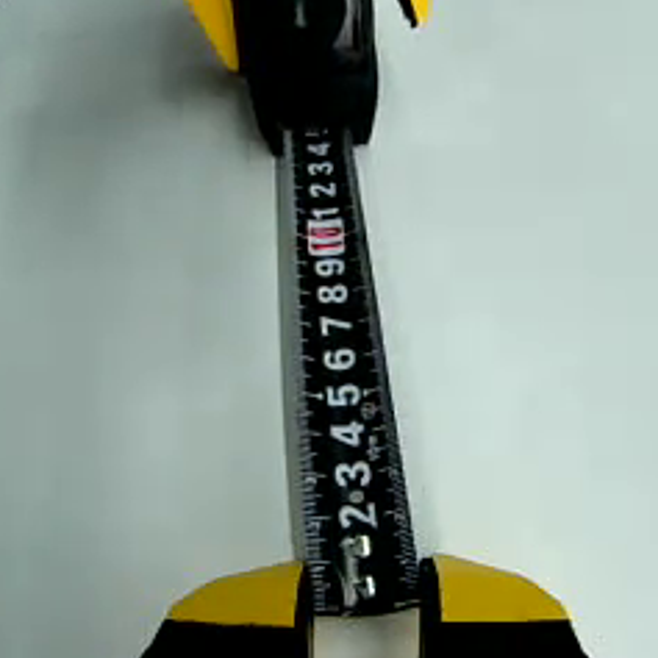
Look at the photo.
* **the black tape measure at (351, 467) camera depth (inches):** 5.1
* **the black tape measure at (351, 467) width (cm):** 2.2
